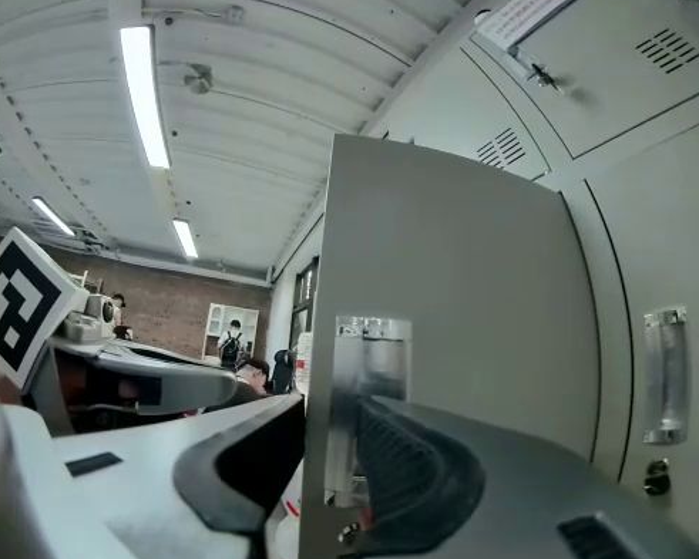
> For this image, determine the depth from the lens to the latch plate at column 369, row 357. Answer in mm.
Depth: 111 mm.
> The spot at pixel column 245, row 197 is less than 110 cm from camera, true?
nope
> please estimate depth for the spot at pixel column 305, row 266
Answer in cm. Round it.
Roughly 360 cm.
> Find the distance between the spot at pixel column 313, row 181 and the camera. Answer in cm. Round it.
214 cm, roughly.
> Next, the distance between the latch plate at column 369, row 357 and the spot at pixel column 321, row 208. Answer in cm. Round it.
Just about 231 cm.
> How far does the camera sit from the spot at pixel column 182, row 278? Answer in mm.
That's 3719 mm.
